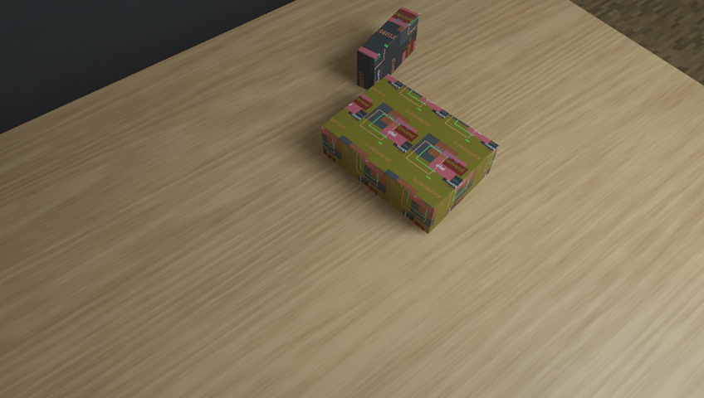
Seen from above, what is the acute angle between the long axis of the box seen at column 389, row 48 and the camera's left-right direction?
55°
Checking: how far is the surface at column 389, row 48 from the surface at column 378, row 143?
5.5 in
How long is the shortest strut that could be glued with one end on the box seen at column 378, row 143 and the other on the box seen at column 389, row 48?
0.8 in
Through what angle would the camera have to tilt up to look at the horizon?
57°
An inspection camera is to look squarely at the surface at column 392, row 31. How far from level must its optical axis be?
90°
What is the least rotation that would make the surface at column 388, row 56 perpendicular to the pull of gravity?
90°
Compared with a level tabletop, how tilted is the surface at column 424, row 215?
90°
